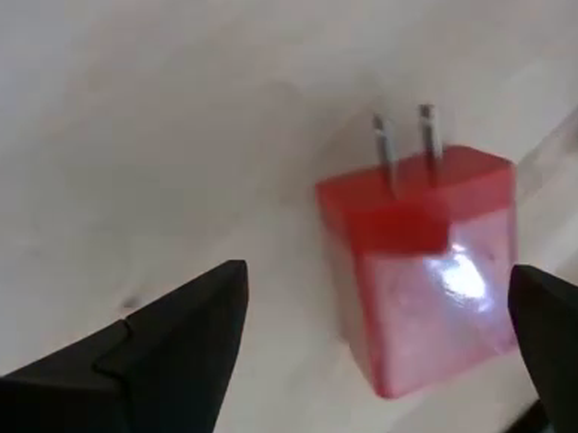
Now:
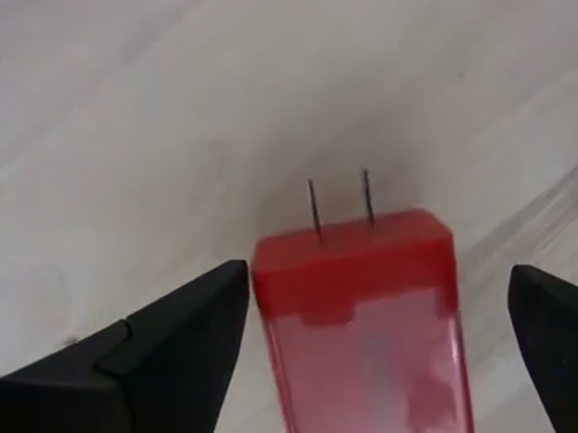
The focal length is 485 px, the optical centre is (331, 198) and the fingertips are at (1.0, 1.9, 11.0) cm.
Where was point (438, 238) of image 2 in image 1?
[498, 170]
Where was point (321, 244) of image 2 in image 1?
[385, 181]
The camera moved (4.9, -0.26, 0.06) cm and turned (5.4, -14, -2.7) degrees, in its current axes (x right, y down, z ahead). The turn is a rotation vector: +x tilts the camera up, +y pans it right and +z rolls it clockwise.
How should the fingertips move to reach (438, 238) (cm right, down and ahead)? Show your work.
Same point in image 1: (498, 170)
Lens distortion: small
Corrected for the turn = (498, 170) rotated by (-5.4, 14, 2.7) degrees = (646, 227)
Disparity in x = 646 − 438 = 208 px
Pixels from centre = 646 − 331 = 315 px
Depth = (focal length × move right − pixels from centre × move ahead) ÷ disparity = (485 × 4.9 − 315 × 0.06) ÷ 208 = (2376.5 − 18.9) ÷ 208 = 2357.6 ÷ 208 = 11.3 cm
Right of the camera = (x − centre x) × depth ÷ focal length = (438 − 331) × 11.3 ÷ 485 = 2.5 cm
Down from the camera = (y − centre y) × depth ÷ focal length = (238 − 198) × 11.3 ÷ 485 = 0.9 cm
Offset = (right, down, depth) − fingertips = (2.5, 0.9, 11.3) − (1.0, 1.9, 11.0) = (1.5, -1.0, 0.3) cm
If I closed now, would that point be between the fingertips? maybe
